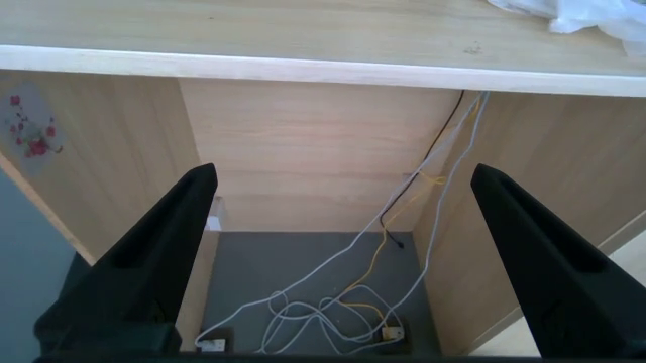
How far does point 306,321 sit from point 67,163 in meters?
0.824

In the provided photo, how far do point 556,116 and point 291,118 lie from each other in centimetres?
57.2

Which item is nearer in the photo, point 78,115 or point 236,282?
point 78,115

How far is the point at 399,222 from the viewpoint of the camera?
121.5 centimetres

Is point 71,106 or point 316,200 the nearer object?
point 71,106

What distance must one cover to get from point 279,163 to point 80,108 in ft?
1.904

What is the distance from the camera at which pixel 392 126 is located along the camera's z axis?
0.894 meters

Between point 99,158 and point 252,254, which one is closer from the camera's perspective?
point 99,158

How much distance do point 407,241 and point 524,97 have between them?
68.9 cm

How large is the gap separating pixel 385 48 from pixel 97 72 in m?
0.219

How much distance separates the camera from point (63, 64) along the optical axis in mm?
237

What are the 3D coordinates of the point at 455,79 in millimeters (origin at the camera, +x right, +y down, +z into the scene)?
(109, -90, 265)

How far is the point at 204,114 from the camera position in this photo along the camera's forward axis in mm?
837

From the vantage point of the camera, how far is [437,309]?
1045 millimetres

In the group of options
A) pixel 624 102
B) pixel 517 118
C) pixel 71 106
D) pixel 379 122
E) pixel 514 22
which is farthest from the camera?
pixel 379 122

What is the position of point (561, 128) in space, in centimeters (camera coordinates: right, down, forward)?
(42.6, -11.0, 57.9)

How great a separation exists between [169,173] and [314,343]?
25.92 inches

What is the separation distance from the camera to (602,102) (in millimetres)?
507

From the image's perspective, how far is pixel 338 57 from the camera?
25.3 cm

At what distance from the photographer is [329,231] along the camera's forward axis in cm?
124.8

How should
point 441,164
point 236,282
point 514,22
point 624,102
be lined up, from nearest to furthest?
point 514,22 < point 624,102 < point 441,164 < point 236,282

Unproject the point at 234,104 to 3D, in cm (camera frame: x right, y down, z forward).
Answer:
(-21.2, -21.3, 82.0)

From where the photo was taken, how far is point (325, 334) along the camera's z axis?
1031 mm
